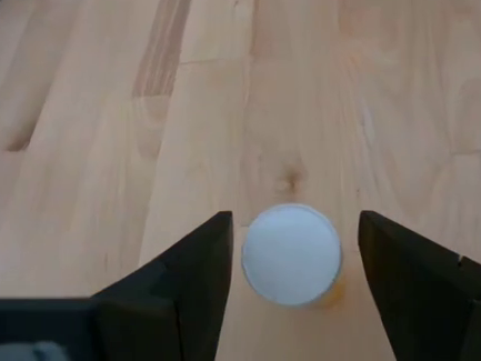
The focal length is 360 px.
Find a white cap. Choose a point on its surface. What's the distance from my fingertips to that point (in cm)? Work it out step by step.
Where the fingertips would meet: pixel (295, 224), depth ≈ 10.9 cm
White cap: pixel (292, 244), depth ≈ 9.6 cm
Ahead = object depth − fingertip depth = 9.6 − 10.9 = -1.3 cm
Right of the fingertips ≈ -0.2 cm
Down from the fingertips ≈ 0.3 cm
Total distance = √(ahead² + right² + down²) = √((-1.3)² + (-0.2)² + 0.3²) = 1.3 cm
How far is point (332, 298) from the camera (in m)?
0.138
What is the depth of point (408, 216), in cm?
14.3
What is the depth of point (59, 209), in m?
0.191
